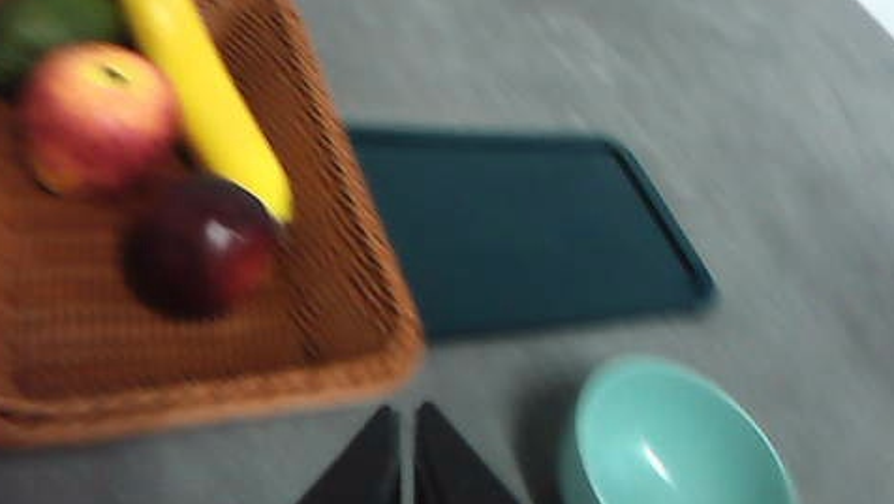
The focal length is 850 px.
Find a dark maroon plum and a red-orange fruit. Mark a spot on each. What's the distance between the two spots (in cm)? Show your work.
Dark maroon plum: pixel (201, 245), depth ≈ 36.3 cm
Red-orange fruit: pixel (96, 115), depth ≈ 37.6 cm
Offset across the image ≈ 7.5 cm
Depth offset = 37.6 − 36.3 = 1.3 cm
Distance = √(offset across the image² + depth offset²) = √(7.5² + 1.3²) = 7.6 cm
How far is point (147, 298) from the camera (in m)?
0.388
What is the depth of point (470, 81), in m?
0.641
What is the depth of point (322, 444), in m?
0.400
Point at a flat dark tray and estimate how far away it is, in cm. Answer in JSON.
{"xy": [515, 226], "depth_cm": 55.2}
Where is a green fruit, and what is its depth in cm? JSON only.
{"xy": [46, 17], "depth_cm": 41.8}
